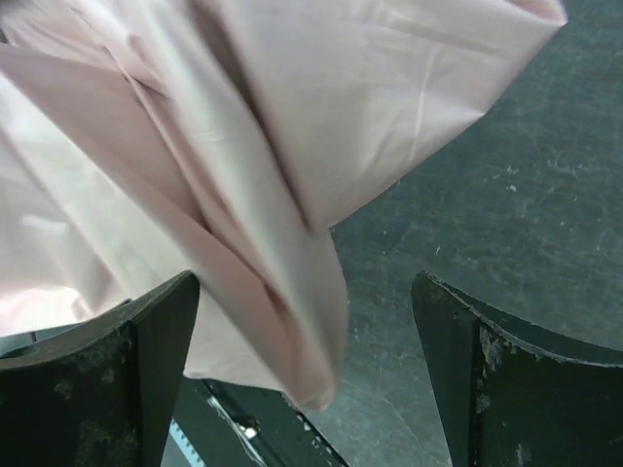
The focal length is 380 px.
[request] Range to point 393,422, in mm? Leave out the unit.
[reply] 387
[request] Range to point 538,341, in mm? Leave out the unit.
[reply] 80
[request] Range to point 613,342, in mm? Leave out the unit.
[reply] 358
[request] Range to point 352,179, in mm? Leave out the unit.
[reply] 148
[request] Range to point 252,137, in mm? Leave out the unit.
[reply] 132
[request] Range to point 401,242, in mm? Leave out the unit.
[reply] 456
